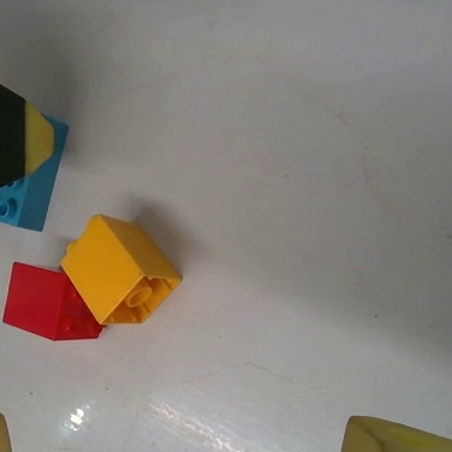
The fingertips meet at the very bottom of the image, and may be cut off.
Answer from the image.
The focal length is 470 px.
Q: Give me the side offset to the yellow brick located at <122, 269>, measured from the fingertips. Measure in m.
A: left: 0.023 meters
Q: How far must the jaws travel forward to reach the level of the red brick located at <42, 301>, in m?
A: 0.124 meters
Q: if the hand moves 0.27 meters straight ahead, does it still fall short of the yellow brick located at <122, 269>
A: nope
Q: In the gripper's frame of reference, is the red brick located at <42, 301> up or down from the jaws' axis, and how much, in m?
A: down: 0.042 meters
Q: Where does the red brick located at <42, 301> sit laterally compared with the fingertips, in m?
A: left: 0.063 meters
